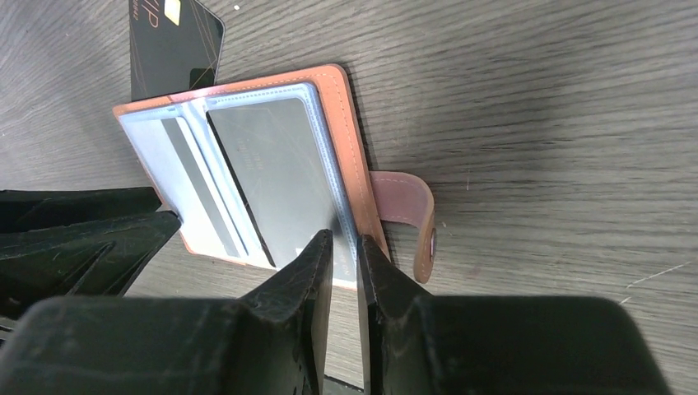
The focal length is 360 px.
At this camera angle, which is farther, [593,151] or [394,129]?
[394,129]

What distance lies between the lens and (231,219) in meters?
0.190

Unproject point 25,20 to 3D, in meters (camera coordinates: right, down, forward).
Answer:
(-0.196, -0.108, 0.213)

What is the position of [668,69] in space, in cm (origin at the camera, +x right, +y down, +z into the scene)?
(7.1, -2.9, 7.9)

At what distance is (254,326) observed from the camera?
0.043m

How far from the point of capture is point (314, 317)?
8.4 cm

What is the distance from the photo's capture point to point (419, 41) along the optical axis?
4.07 inches

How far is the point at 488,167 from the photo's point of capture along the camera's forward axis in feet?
0.368

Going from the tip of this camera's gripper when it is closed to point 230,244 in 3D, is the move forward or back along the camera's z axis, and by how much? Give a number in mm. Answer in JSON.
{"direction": "forward", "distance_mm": 55}

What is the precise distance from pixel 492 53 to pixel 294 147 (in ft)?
0.255

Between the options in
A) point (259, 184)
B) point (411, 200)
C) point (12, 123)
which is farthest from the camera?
point (12, 123)

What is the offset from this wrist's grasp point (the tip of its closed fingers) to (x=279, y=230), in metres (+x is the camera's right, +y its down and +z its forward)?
(-0.032, -0.001, 0.024)

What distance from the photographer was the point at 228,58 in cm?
14.5

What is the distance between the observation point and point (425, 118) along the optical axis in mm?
115

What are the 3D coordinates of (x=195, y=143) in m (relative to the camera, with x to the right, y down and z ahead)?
(-0.075, -0.027, 0.171)

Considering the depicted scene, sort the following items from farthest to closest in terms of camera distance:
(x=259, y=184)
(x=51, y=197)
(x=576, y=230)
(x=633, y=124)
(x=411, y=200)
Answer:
(x=51, y=197), (x=259, y=184), (x=411, y=200), (x=576, y=230), (x=633, y=124)

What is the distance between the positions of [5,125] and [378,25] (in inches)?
15.89

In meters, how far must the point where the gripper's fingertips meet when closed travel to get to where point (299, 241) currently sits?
0.030

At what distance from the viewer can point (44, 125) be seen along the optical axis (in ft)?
0.934

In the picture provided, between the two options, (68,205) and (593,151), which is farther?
(68,205)

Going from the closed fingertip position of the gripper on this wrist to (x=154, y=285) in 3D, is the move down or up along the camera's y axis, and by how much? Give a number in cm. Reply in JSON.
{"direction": "down", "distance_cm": 6.8}

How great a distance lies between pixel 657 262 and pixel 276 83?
0.135 metres

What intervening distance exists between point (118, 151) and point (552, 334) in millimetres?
275

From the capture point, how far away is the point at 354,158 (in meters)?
0.131

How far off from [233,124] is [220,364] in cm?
13.3

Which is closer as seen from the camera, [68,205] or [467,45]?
[467,45]

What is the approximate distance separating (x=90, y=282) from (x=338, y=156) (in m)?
0.159
